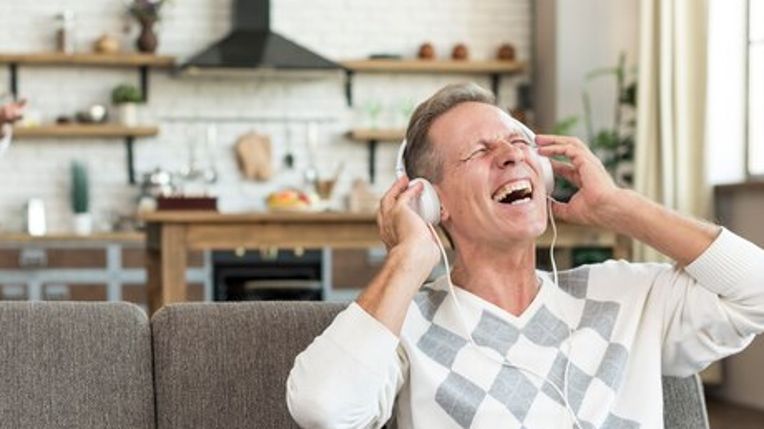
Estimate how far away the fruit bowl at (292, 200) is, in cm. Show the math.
Edge pixels: (265, 199), (318, 200)
True size ≈ 25.3 cm
Size in pixels = sqrt((318 - 265)^2 + (200 - 199)^2) = 53 px
Focal length ≈ 1360 px
Distance from the camera = focal length * true size / size in pixels = 1360 * 25.3 / 53 = 649.2 cm
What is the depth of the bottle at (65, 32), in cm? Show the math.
Edge pixels: (64, 10), (66, 53)
True size ≈ 24.3 cm
Size in pixels = sqrt((66 - 64)^2 + (53 - 10)^2) = 43 px
Distance from the camera = focal length * true size / size in pixels = 1360 * 24.3 / 43 = 768.6 cm
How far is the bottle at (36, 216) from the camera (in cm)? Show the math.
Edge pixels: (35, 197), (36, 236)
True size ≈ 21.4 cm
Size in pixels = sqrt((36 - 35)^2 + (236 - 197)^2) = 39 px
Distance from the camera = focal length * true size / size in pixels = 1360 * 21.4 / 39 = 746.3 cm
